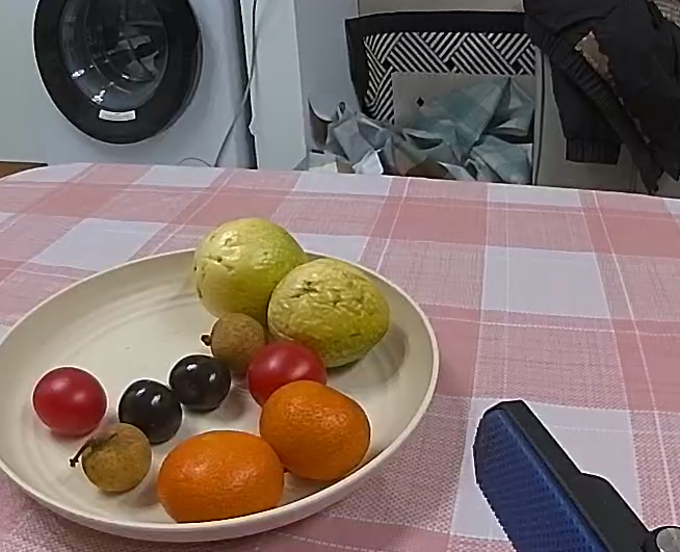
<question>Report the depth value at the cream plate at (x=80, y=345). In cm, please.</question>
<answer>30.4</answer>
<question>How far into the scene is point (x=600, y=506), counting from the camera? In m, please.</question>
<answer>0.083</answer>
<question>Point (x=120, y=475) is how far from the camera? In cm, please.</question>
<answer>21.2</answer>
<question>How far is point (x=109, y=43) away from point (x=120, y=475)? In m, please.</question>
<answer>1.607</answer>
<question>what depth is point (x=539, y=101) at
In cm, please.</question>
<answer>106.4</answer>
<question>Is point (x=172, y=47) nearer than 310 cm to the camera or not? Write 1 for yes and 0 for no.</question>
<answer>1</answer>
